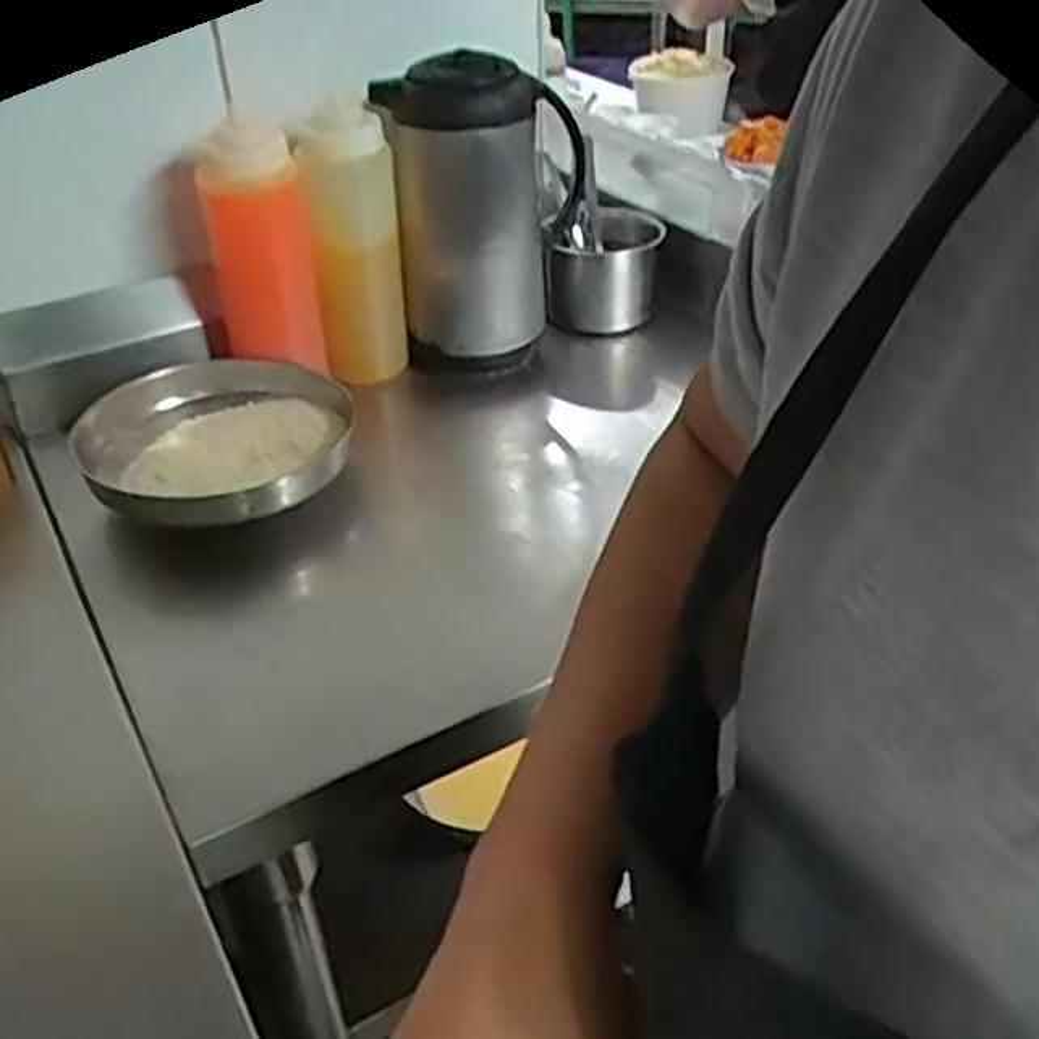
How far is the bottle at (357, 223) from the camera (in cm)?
86.3
